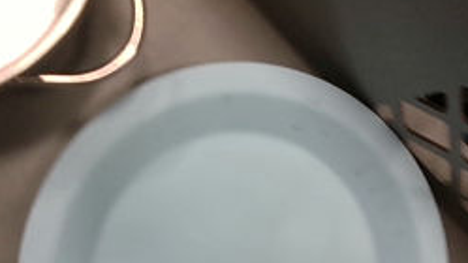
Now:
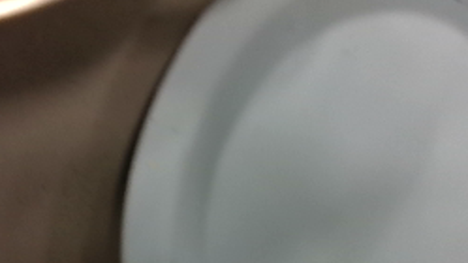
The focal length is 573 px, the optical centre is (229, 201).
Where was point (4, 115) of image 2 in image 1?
out of view
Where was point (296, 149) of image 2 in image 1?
[166, 216]
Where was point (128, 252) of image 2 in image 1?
[22, 259]
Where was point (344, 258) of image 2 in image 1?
out of view
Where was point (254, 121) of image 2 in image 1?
[135, 192]
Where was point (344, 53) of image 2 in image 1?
[208, 156]
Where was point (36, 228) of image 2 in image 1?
out of view
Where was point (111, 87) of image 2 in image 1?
[40, 160]
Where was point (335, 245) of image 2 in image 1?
out of view
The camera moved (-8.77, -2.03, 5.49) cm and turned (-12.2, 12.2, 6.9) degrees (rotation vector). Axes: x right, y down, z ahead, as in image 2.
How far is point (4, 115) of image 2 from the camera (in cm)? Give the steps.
In image 1: out of view, so can't triangulate
Estimated depth ≈ 12.0 cm
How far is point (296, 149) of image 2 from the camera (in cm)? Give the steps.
In image 1: (166, 216)
Lens distortion: small
Corrected for the turn = (166, 216) rotated by (12.2, -12.2, -6.9) degrees = (30, 106)
Shift in x = 30 - 296 = -266 px
Pixels from centre = 30 - 229 = -199 px
Depth = (focal length * move right - pixels from centre * move ahead) / shift = (573 * (-8.77) - (-199) * 5.49) / (-266) = (-5025.21 - (-1092.51)) / (-266) = -3932.7 / (-266) = 14.8 cm
